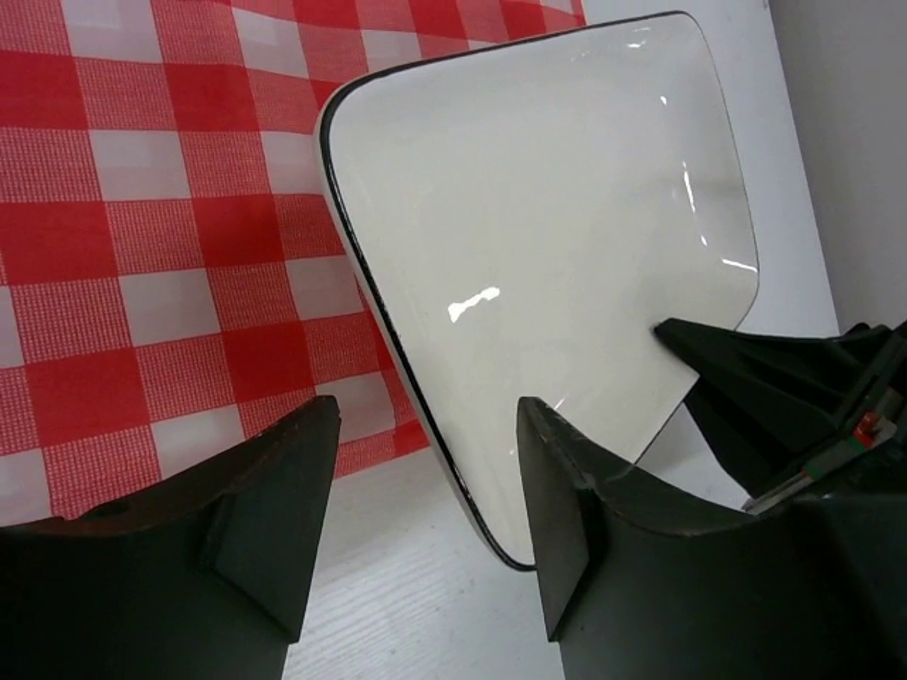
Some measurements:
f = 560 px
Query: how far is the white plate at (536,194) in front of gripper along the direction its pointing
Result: 89 mm
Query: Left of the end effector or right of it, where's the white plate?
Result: Right
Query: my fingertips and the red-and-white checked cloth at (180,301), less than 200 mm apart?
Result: Yes
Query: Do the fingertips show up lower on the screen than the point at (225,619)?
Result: No
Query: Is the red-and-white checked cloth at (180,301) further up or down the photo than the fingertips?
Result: Up
